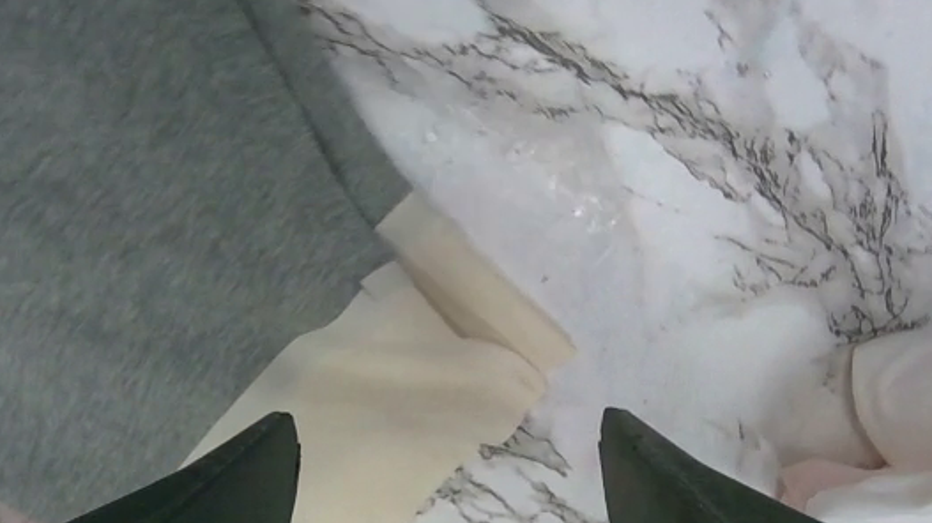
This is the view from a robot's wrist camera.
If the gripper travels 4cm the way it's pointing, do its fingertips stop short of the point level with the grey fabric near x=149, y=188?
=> Yes.
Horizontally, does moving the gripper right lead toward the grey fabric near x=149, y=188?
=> No.
